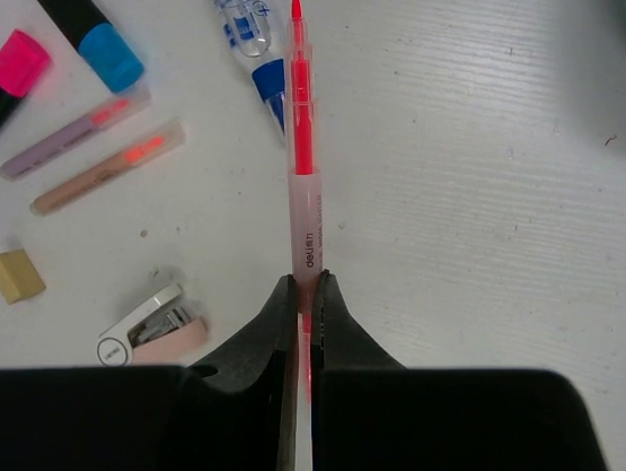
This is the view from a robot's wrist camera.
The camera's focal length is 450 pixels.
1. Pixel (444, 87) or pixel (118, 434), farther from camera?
pixel (444, 87)
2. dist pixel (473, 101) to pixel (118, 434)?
24.3 cm
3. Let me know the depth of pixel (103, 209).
29.4 cm
